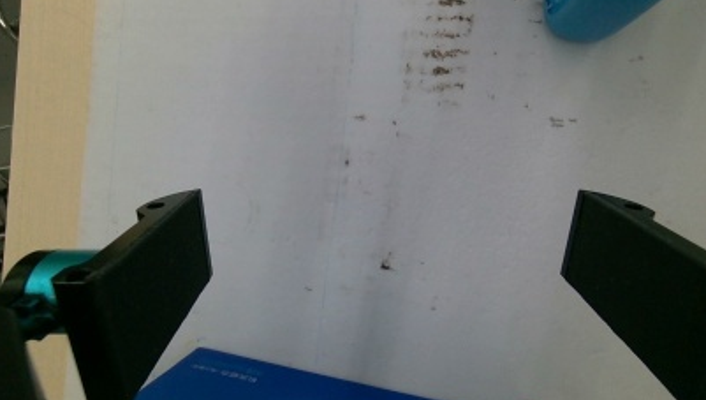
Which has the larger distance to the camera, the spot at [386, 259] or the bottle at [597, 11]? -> the spot at [386, 259]
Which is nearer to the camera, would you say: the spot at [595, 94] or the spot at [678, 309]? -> the spot at [678, 309]
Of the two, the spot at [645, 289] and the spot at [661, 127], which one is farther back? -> the spot at [661, 127]
